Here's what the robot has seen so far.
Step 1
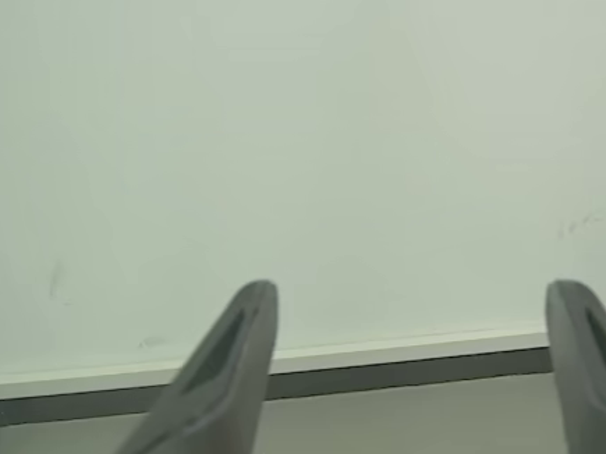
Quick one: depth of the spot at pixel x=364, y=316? 0.760 m
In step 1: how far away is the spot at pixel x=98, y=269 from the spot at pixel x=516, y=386 0.493 m
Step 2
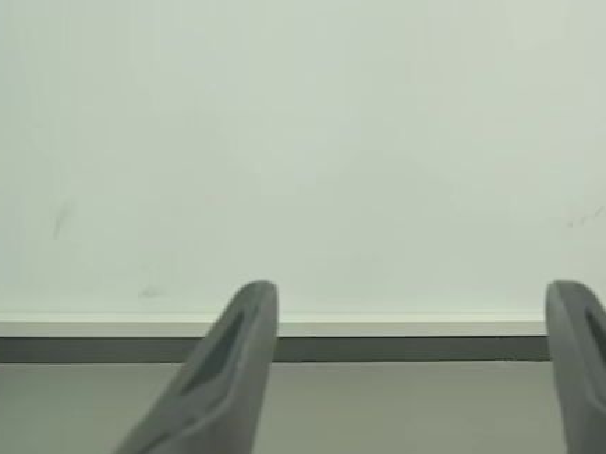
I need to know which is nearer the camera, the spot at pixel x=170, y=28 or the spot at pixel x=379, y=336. the spot at pixel x=170, y=28
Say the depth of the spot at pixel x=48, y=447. 0.702 m
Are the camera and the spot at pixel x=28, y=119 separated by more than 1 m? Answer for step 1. no
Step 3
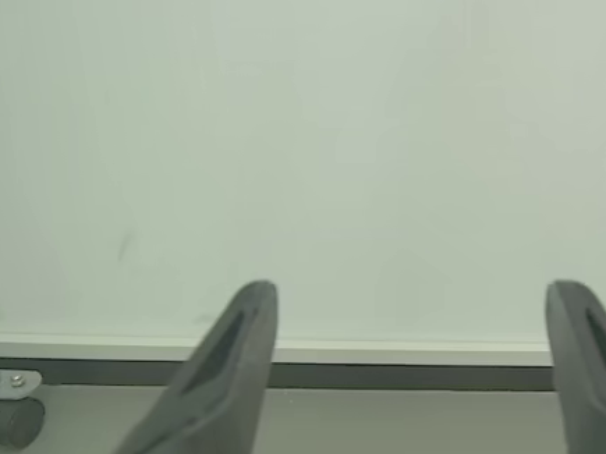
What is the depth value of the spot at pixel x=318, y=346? 0.773 m
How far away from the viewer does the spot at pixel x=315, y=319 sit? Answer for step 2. 0.772 m
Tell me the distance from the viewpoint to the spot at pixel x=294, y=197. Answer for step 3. 0.703 m
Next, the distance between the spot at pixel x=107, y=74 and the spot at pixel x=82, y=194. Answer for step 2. 0.128 m
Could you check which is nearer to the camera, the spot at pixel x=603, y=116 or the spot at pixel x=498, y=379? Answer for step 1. the spot at pixel x=603, y=116
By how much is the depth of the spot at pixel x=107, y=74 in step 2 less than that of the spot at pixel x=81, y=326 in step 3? 0.141 m
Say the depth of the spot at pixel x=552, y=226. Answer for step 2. 0.712 m
